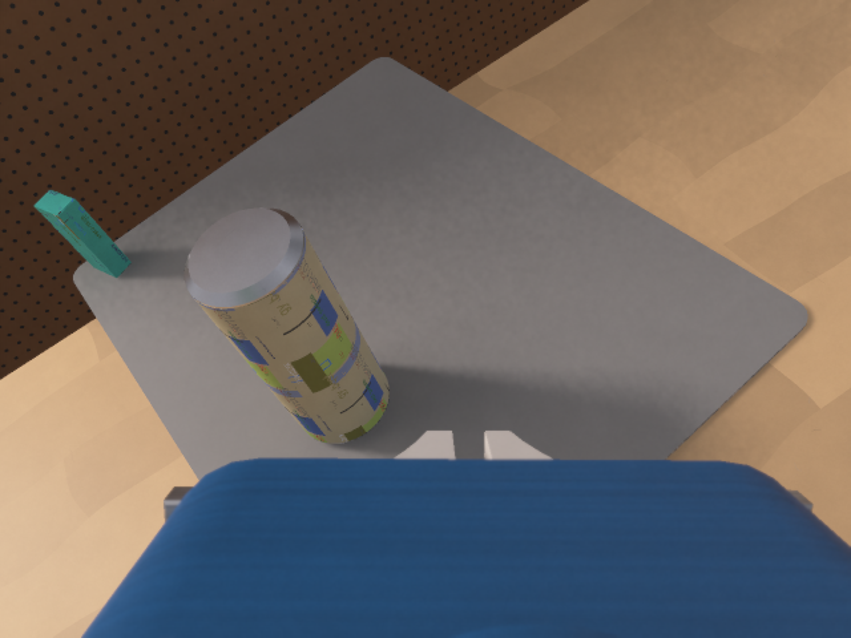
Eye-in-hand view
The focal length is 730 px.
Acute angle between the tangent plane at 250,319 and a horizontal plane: 90 degrees
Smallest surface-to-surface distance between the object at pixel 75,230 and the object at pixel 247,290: 18.8cm
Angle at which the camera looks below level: 52 degrees
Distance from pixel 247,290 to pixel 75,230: 24.8cm
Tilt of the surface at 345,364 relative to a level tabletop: 90 degrees
